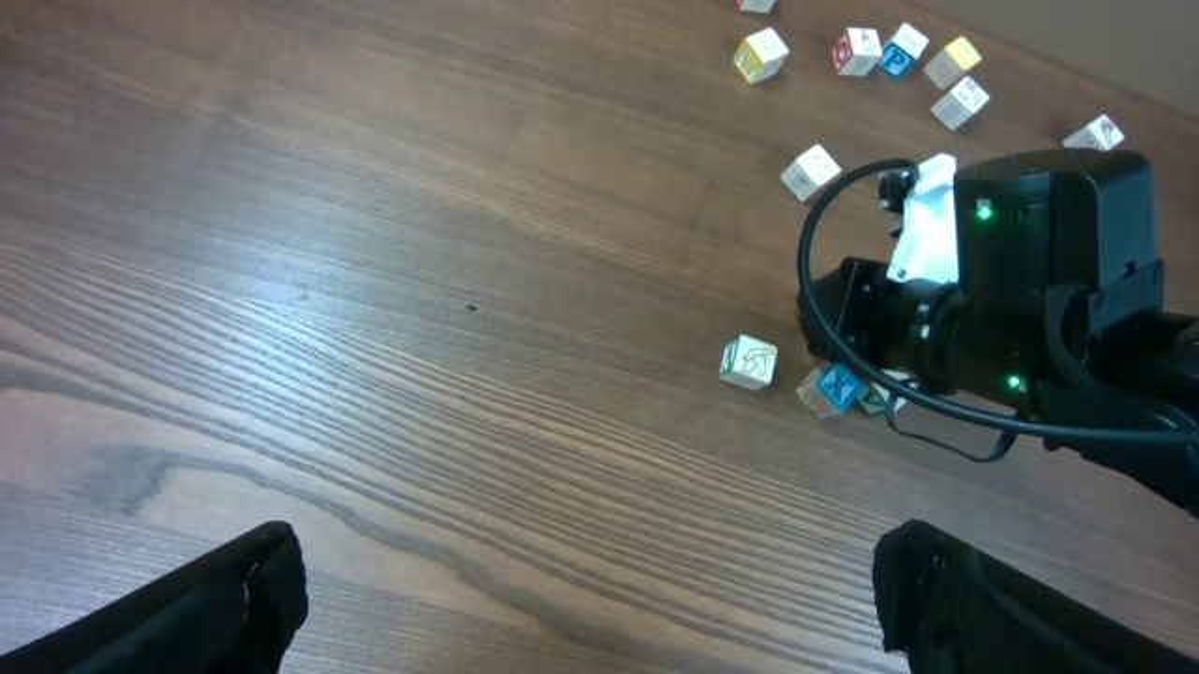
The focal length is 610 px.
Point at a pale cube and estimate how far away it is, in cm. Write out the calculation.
Position in the image: (752, 356)
Edges: (724, 354), (774, 371)
Span in pixels = √((774 − 724)² + (371 − 354)²) = 53 px
Actual span ≈ 3.7 cm
Depth = focal length × actual span / span in pixels = 610 × 3.7 / 53 = 42.6 cm
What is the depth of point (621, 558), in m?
0.415
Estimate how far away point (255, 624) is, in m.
0.083
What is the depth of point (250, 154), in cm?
44.4
